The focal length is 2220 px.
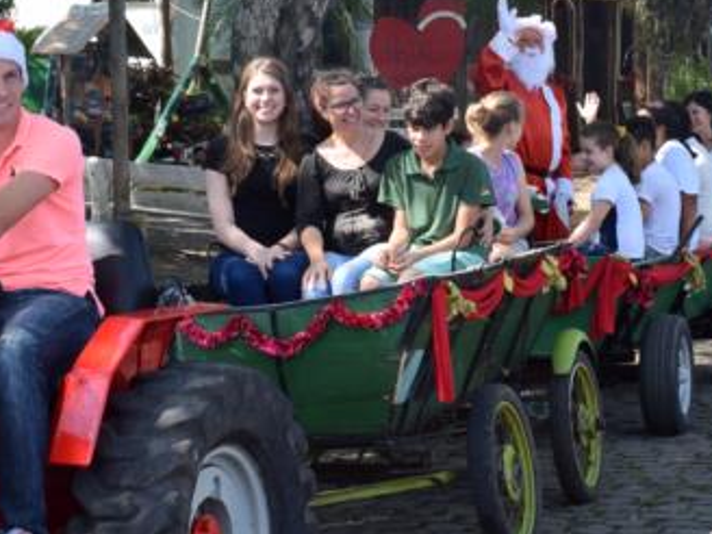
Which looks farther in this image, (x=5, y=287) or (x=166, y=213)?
(x=166, y=213)

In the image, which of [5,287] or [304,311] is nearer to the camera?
[5,287]

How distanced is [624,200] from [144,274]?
202 inches

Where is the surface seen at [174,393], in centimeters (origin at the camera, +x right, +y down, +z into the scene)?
(-49, 34, 608)

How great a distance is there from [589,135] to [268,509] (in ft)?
18.0

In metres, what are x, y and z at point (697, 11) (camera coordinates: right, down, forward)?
(3.11, -2.32, 20.10)

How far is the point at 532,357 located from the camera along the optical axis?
965cm

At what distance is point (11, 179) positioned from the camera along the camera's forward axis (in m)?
6.09

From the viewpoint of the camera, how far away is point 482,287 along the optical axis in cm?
856

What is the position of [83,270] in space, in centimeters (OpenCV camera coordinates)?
(-77, 1, 633)

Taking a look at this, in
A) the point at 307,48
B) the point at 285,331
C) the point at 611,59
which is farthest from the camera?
the point at 611,59

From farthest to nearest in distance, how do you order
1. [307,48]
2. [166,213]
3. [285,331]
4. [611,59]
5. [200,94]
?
[611,59]
[200,94]
[166,213]
[307,48]
[285,331]

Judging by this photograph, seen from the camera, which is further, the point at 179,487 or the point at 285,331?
the point at 285,331

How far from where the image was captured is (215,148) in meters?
9.76

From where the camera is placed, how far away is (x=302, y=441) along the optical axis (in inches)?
264

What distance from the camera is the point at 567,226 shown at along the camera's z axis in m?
12.6

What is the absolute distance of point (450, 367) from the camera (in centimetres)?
822

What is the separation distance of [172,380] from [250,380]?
0.27m

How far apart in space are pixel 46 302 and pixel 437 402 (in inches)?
101

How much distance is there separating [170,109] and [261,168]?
70.4 ft

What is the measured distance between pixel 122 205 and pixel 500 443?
8.91 m

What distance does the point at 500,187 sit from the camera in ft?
36.6

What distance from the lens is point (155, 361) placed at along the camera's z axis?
6.36 m
